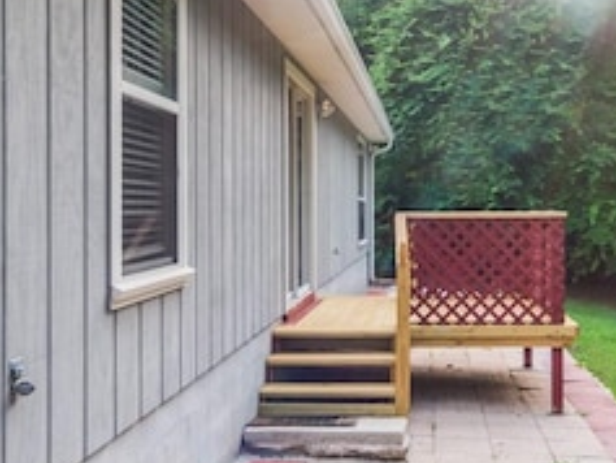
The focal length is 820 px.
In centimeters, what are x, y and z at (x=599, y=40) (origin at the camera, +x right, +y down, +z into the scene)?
(547, -358, 1482)

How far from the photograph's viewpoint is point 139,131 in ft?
10.8

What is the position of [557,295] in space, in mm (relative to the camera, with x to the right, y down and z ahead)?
(1868, 475, 5922)

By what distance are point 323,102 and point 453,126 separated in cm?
760

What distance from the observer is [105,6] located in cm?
290

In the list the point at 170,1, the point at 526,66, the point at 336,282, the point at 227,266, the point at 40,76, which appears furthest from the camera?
the point at 526,66

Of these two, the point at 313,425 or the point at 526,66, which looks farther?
the point at 526,66

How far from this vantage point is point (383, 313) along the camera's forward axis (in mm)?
6498

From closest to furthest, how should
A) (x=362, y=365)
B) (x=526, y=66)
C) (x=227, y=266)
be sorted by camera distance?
(x=227, y=266) → (x=362, y=365) → (x=526, y=66)

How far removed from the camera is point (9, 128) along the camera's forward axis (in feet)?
7.38

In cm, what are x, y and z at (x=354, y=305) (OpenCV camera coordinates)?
(42, 64, 710)

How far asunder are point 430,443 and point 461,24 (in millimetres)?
11883

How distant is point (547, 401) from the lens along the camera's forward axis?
6009 millimetres

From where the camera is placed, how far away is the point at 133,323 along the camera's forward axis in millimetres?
3091

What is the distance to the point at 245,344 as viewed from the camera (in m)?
4.84

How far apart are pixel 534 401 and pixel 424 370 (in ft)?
4.37

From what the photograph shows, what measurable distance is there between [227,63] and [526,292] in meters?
2.93

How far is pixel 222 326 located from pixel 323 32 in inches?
85.7

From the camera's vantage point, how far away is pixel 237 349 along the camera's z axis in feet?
15.3

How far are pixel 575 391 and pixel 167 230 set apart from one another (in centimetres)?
417

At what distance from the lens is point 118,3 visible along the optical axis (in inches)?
118

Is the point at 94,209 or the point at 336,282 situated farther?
the point at 336,282

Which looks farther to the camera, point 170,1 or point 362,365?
point 362,365
